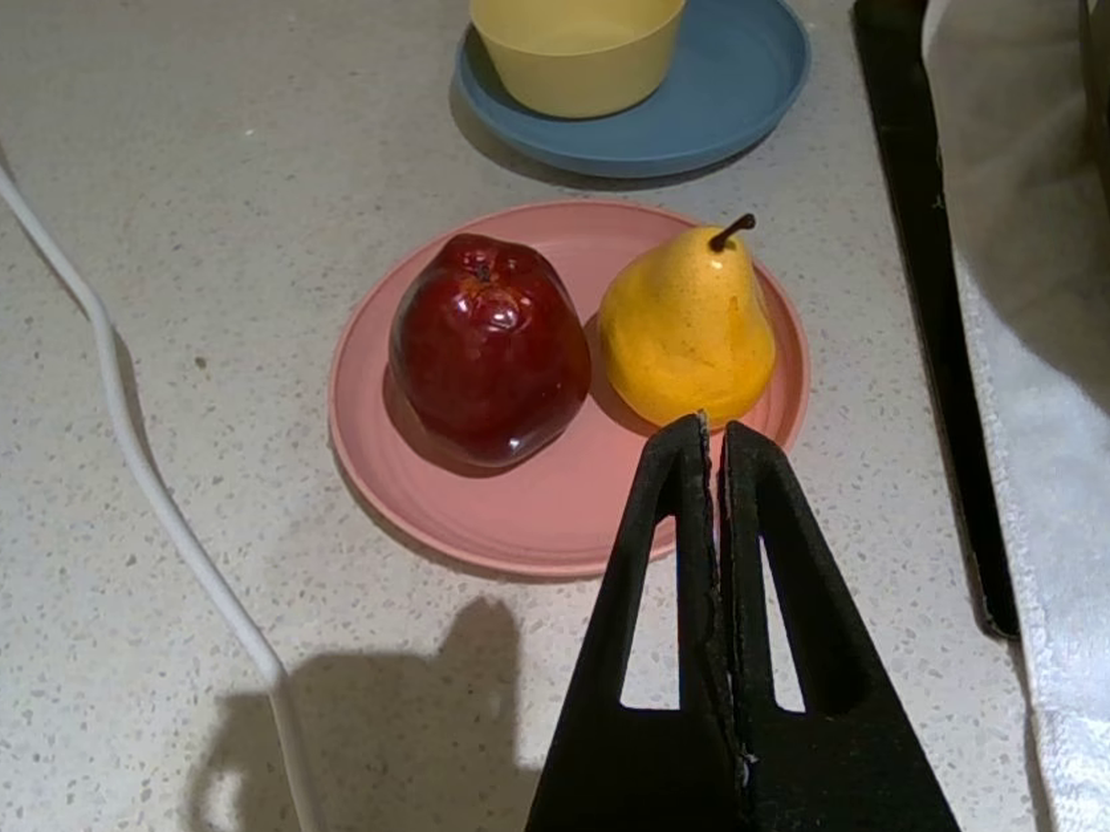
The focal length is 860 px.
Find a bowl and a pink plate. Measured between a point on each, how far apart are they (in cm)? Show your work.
Bowl: pixel (590, 74), depth: about 43.4 cm
Pink plate: pixel (525, 519), depth: about 33.6 cm
Gap across the image: about 22.3 cm
Depth gap = 43.4 - 33.6 = 9.8 cm
Distance = sqrt(gap across the image^2 + depth gap^2) = sqrt(22.3^2 + 9.8^2) = 24.4 cm
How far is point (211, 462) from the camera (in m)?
0.36
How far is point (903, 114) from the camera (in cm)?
46.1
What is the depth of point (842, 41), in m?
0.50
